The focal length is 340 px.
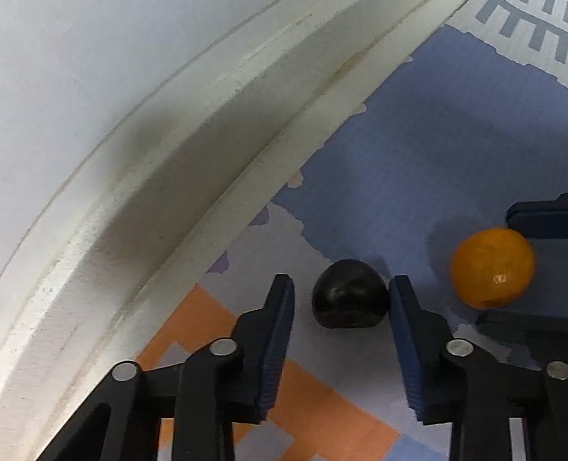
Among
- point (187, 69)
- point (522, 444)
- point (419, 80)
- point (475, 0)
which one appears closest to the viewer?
point (522, 444)

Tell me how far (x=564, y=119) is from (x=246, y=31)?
0.184 meters

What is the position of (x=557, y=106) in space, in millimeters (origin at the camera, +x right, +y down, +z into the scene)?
(161, -72, 142)

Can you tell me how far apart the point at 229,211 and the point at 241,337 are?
78 millimetres

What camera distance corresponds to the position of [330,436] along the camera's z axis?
0.110m

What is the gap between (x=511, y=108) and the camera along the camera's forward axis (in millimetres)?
149

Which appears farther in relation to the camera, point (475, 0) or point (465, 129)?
point (475, 0)

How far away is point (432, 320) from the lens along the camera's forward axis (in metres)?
0.084

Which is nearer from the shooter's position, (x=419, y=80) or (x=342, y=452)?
(x=342, y=452)

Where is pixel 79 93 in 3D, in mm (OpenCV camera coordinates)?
(-79, -47, 102)

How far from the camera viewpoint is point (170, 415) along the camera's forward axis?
75 mm

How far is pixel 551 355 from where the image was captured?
2.93 inches

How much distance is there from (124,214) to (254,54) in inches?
3.71

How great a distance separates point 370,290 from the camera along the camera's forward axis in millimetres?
112

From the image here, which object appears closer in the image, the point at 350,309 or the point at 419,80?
the point at 350,309

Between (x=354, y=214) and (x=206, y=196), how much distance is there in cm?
7.2

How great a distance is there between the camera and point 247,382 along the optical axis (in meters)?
0.077

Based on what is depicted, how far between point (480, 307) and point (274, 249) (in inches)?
3.41

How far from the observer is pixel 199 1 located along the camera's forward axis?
11.7 cm

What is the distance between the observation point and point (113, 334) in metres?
0.147

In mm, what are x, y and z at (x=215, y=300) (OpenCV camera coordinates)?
(-30, 30, 141)

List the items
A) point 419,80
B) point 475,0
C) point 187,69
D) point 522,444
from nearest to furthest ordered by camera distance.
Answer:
point 522,444 → point 187,69 → point 419,80 → point 475,0
